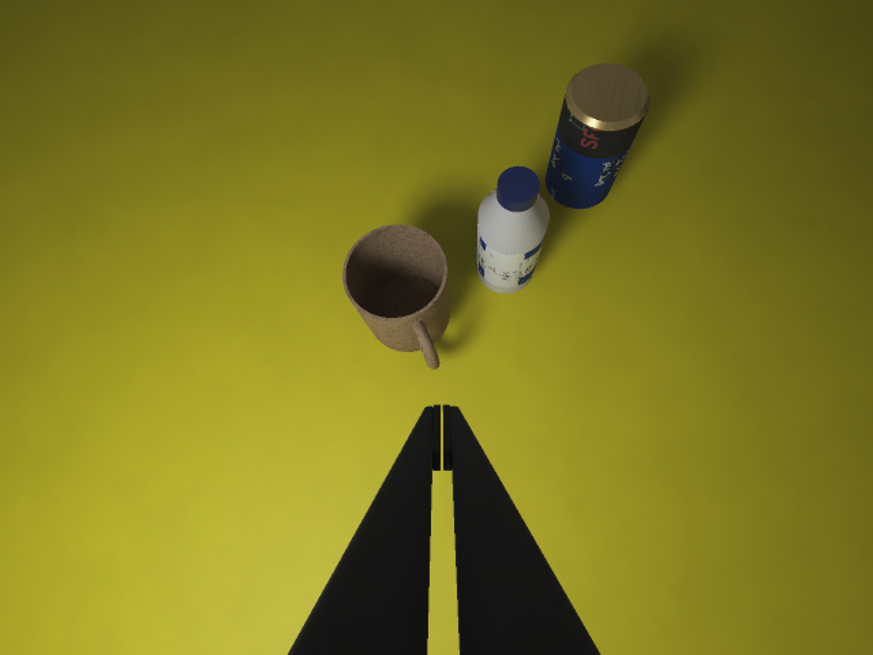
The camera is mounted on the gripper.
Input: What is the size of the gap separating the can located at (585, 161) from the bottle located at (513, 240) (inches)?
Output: 2 in
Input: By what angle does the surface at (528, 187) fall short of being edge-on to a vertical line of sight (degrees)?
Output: 89 deg
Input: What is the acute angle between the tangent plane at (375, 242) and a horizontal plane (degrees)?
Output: 89 deg
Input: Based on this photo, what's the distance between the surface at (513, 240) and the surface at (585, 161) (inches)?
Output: 4 in
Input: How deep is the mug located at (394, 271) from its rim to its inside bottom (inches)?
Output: 4 in
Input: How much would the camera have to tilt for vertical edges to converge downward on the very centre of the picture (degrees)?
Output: 18 deg
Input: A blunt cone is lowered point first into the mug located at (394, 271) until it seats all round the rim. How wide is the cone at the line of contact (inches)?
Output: 3 in
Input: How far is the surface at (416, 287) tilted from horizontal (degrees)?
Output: 0 deg
